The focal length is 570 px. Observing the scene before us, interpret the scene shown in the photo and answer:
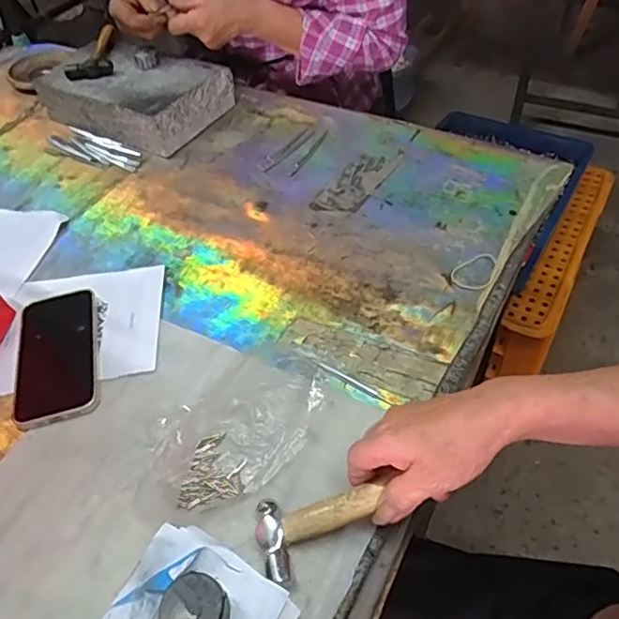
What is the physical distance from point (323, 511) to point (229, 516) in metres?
0.08

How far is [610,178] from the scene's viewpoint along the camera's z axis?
3.435ft

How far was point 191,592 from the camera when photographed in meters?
0.34

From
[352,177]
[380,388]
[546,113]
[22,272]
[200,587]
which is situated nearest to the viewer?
[200,587]

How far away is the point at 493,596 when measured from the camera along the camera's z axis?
1.455ft

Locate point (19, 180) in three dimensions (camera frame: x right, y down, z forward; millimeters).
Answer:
(-368, -164, 718)

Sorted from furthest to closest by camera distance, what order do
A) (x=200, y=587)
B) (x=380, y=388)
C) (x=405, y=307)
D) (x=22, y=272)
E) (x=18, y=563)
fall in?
(x=22, y=272)
(x=405, y=307)
(x=380, y=388)
(x=18, y=563)
(x=200, y=587)

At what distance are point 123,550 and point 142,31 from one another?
635mm

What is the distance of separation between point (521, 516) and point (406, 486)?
669mm

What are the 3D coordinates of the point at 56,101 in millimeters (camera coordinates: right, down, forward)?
(-350, -288, 784)

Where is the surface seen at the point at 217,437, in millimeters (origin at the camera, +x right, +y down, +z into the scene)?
(-77, 106, 469)

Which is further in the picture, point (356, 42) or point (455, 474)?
point (356, 42)

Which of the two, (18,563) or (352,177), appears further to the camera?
(352,177)

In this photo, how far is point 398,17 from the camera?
0.80 m

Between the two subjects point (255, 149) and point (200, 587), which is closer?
point (200, 587)

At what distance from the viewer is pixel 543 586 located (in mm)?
446

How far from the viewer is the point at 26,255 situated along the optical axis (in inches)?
24.35

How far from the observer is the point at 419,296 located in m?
0.56

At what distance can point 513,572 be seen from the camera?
45.9cm

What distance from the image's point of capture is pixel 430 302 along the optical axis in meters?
0.55

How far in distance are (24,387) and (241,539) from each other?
9.71 inches

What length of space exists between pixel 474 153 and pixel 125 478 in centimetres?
53.4

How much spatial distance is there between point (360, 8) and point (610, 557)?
2.950 feet
